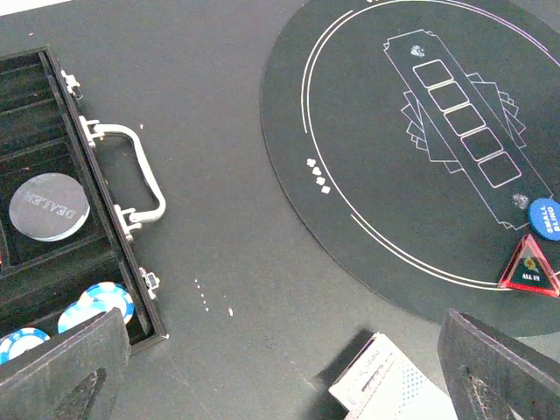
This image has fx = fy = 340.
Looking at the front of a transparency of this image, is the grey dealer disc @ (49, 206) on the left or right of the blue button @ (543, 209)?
left
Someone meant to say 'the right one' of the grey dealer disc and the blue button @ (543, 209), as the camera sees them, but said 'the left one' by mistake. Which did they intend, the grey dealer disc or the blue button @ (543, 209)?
the blue button
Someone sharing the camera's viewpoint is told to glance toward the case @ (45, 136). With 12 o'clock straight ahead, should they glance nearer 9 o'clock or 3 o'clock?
9 o'clock
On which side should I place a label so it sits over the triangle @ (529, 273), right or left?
right
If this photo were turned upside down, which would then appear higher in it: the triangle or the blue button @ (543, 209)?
the triangle
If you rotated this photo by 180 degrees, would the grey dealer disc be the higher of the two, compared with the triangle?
no
